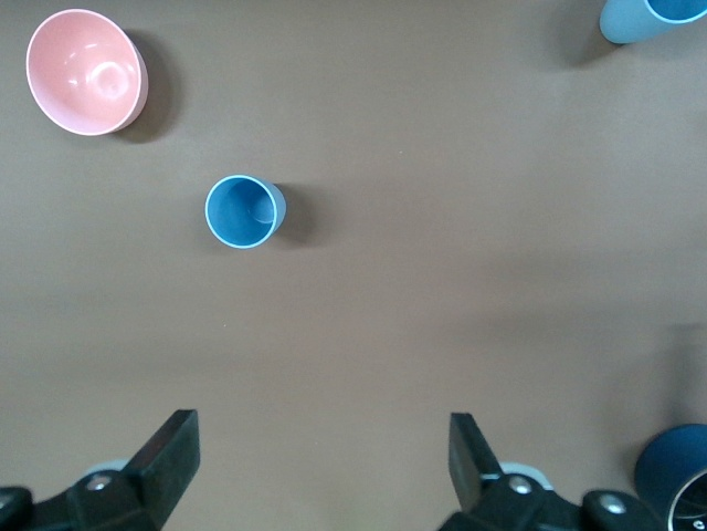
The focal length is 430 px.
Determine the lateral and vertical displacement of the end effector required to align it with the blue cup at (246, 207) in the tool frame. [cm] A rough figure will do. Use a full sentence.
Answer:
Lining up the fingers on the blue cup at (246, 207) means moving them 13 centimetres left and 9 centimetres up.
How far forward, along the gripper's axis, is the blue cup at (246, 207) from the tips of the jaws? [cm] A rough figure will do. Use a full sentence.
Answer:
The gripper's remaining advance to be level with the blue cup at (246, 207) is 40 centimetres.
